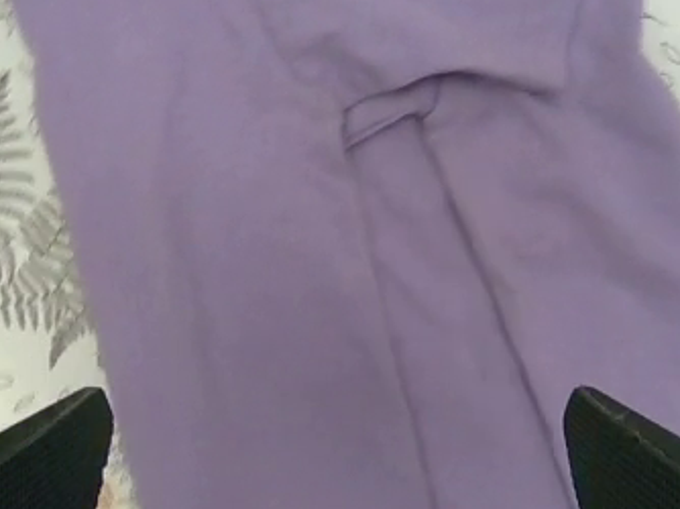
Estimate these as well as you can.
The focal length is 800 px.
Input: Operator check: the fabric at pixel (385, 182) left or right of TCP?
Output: I'm going with right.
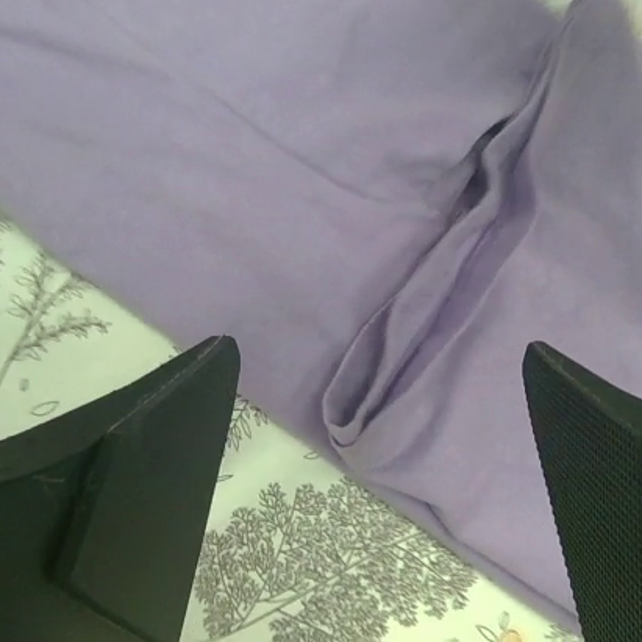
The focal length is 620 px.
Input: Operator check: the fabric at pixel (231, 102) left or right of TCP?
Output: I'm going with left.
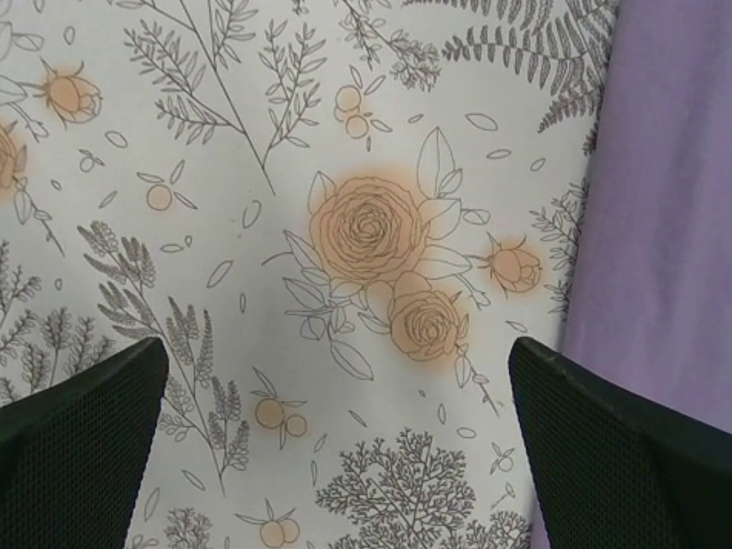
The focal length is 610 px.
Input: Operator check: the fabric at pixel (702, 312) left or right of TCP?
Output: I'm going with right.
